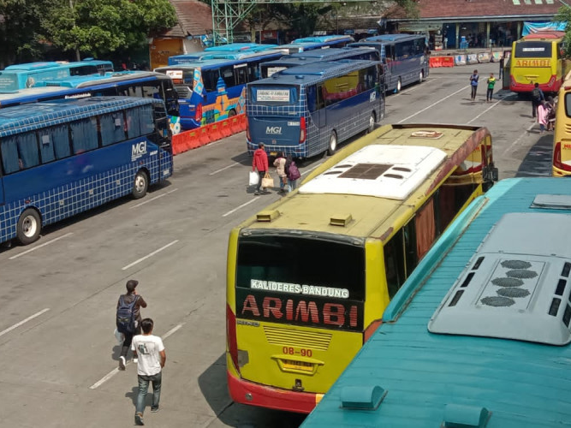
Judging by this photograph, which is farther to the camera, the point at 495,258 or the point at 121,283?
the point at 121,283

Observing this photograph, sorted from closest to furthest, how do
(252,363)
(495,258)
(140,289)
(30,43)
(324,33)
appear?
1. (495,258)
2. (252,363)
3. (140,289)
4. (30,43)
5. (324,33)

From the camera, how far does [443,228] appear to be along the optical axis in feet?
42.2

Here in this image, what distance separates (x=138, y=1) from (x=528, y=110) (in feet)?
87.6

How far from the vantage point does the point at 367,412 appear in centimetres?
592

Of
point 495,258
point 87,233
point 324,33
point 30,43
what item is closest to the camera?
point 495,258

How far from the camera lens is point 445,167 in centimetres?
1315

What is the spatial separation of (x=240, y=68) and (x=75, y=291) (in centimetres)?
2275

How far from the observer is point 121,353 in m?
13.3

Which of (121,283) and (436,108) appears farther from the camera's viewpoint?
(436,108)

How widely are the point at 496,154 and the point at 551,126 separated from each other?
5536 millimetres

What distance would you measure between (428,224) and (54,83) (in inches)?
819

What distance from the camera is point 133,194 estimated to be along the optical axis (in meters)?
24.6

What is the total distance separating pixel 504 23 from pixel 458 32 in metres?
4.63

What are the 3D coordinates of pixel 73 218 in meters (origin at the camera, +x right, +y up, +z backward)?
(-6.09, -0.14, -23.12)

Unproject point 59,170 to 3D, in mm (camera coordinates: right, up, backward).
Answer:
(-5941, 1137, -21178)

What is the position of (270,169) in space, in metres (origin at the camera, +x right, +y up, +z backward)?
(-0.54, 1.59, -28.45)

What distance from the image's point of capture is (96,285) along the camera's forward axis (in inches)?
676

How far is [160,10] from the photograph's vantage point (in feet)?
174

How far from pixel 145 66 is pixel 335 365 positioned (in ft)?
163

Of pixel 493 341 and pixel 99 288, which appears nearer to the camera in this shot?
pixel 493 341

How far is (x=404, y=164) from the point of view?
1259 centimetres

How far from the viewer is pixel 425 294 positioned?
850cm
